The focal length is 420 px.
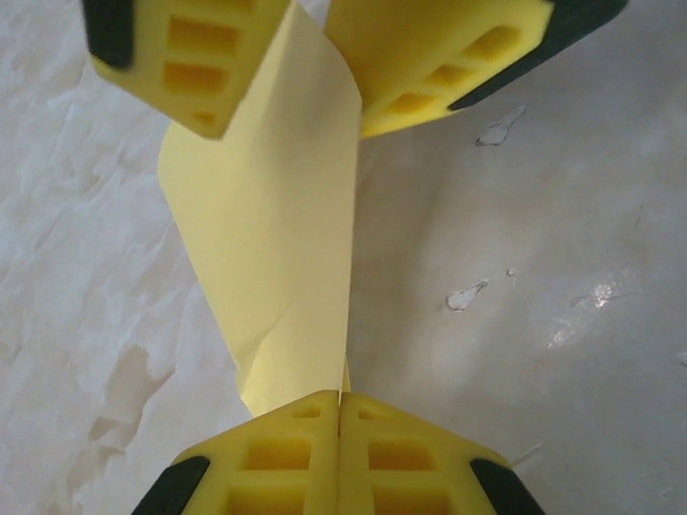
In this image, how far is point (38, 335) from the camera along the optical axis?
0.191 meters

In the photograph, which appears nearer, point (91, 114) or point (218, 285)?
point (218, 285)

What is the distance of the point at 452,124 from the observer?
0.444 ft

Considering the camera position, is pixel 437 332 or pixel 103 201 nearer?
pixel 437 332

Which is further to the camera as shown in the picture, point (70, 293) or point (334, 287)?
point (70, 293)

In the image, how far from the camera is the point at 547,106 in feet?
0.408

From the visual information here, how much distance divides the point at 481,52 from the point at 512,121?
0.184ft

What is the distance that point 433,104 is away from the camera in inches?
3.69

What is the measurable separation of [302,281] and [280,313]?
0.013 m

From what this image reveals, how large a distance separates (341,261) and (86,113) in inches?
7.66

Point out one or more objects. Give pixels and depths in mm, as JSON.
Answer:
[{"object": "counter", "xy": [536, 215], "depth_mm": 117}]

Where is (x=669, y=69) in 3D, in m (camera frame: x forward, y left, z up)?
(0.114, -0.090, 0.052)

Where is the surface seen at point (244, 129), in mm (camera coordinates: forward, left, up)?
(138, 30, 43)

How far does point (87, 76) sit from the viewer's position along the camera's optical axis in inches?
9.29

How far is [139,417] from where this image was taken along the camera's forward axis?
15.4cm

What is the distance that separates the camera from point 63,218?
0.208 meters

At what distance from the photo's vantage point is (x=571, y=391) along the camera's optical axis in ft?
0.336

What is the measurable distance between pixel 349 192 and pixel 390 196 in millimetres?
29
